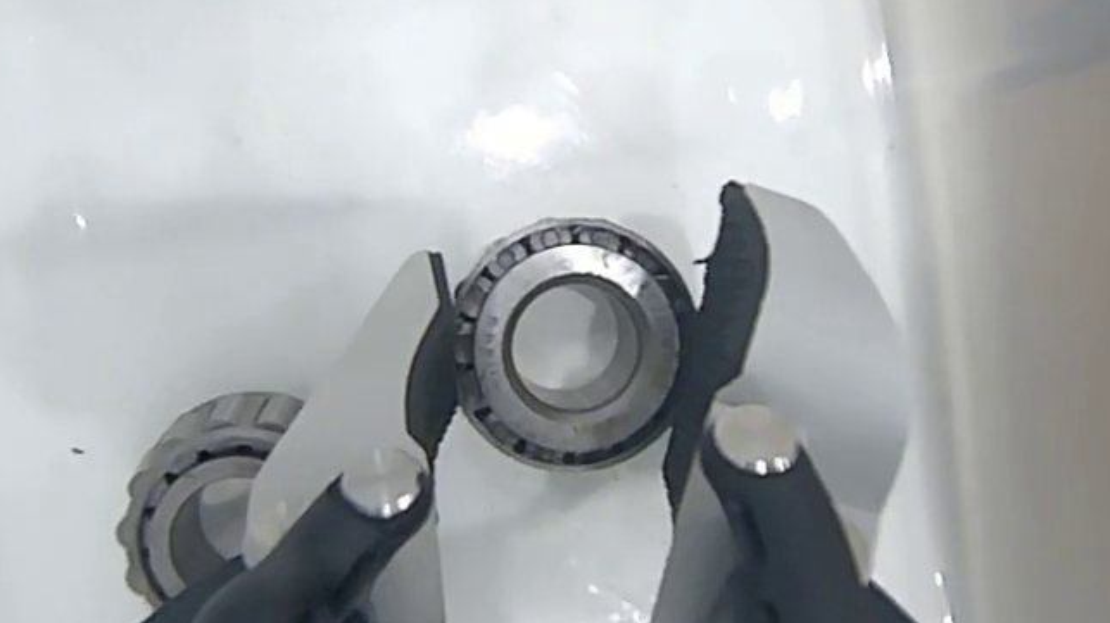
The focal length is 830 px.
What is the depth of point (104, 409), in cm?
13.1
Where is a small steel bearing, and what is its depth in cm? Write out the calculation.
Location: (560, 371)
Opposite edges: (573, 220), (573, 466)
Apparent size = 466 - 220 = 246 px
True size ~ 3.5 cm
Depth = focal length * true size / apparent size = 830 * 3.5 / 246 = 11.8 cm
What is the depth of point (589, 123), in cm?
13.6
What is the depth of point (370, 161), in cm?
13.3
